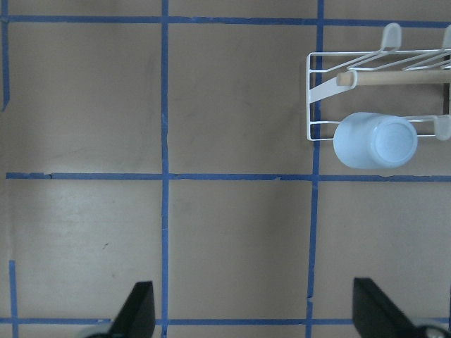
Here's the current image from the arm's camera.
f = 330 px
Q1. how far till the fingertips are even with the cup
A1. Approx. 0.212 meters.

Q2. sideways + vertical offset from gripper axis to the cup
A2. Right 0.146 meters, up 0.066 meters.

